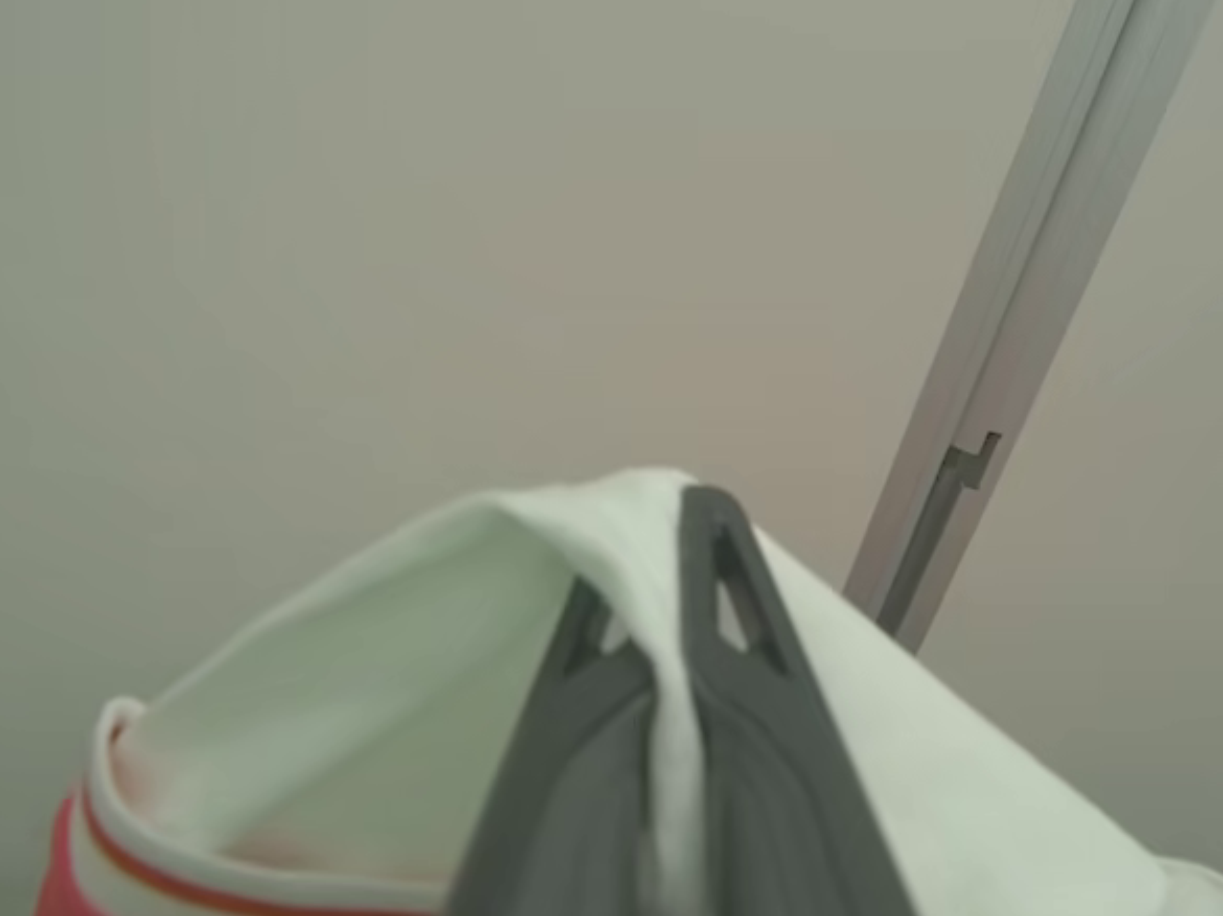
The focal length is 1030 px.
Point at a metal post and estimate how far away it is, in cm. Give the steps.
Pixel: (1075, 189)
Endpoints: (1017, 150), (1128, 194)
Apparent span = √((1128 - 1017)² + (194 - 150)²) = 119 px
True span ≈ 5.7 cm
Depth = focal length · true span / apparent span = 1030 · 5.7 / 119 = 49.3 cm
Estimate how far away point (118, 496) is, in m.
0.494
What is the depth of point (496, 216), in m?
0.470
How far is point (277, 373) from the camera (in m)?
0.483
